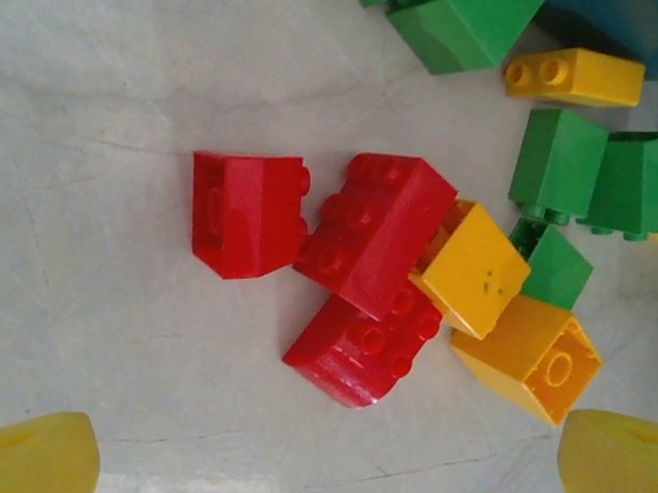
[request] Which side edge, left or right, would the yellow lego at pixel (576, 76) leave the frame through if it took the longest horizontal path out?
[reply] Left
[request] Which way in the image should the green lego at pixel (470, 15) be dragged so it ends up nearer the yellow lego at pixel (576, 76), right or left?
[reply] Right
